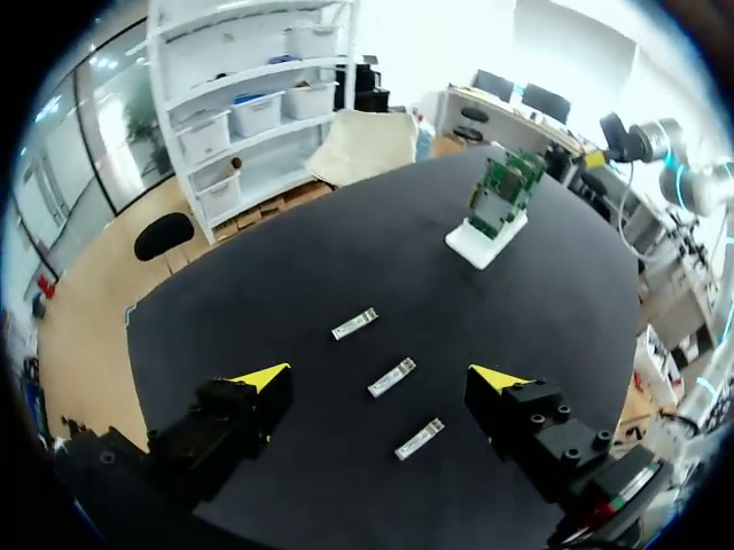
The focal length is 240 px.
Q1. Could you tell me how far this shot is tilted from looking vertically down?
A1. ~37 degrees

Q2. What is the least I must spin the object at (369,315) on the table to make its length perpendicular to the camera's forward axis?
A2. ~35 degrees

